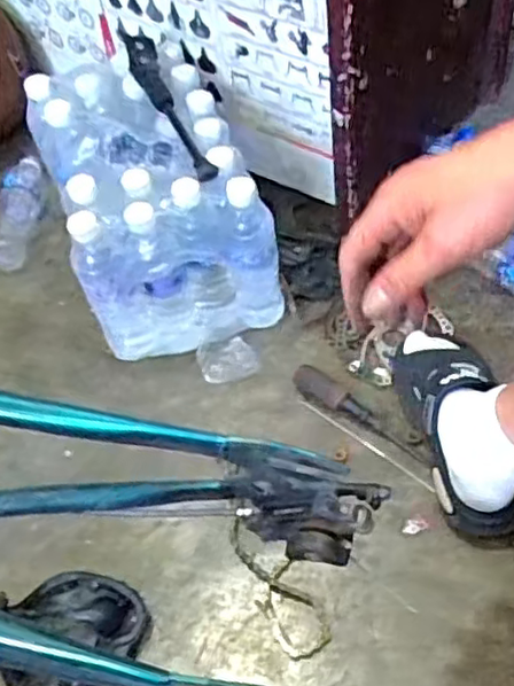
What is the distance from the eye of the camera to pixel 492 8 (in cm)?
118.6

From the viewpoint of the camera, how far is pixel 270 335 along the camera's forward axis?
3.330ft

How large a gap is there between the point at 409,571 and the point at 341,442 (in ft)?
0.584

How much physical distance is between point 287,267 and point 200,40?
318 millimetres

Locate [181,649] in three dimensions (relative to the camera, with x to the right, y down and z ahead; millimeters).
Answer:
(-80, 327, 775)

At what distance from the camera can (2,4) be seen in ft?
4.205

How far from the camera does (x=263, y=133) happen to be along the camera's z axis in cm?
111.3

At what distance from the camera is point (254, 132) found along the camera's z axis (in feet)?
3.683

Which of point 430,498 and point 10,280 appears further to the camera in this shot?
point 10,280

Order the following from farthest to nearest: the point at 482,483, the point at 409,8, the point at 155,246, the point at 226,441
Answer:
1. the point at 409,8
2. the point at 155,246
3. the point at 482,483
4. the point at 226,441

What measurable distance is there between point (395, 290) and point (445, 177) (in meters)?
0.069

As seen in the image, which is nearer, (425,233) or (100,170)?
(425,233)

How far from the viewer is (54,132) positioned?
104.8 centimetres

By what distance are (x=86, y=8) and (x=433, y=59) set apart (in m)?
0.512

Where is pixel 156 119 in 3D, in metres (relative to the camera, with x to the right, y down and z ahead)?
(-0.128, -0.286, 1.030)

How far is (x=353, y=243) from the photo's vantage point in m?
0.455

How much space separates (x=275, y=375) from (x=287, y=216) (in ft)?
0.923

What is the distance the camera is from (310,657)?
2.430ft

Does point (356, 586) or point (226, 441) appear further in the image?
point (356, 586)

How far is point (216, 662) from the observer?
0.761 meters

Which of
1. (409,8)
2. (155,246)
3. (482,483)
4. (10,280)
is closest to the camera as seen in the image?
(482,483)

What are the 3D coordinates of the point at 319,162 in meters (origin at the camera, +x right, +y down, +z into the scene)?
(0.091, -0.252, 1.090)

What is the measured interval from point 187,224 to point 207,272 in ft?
0.238
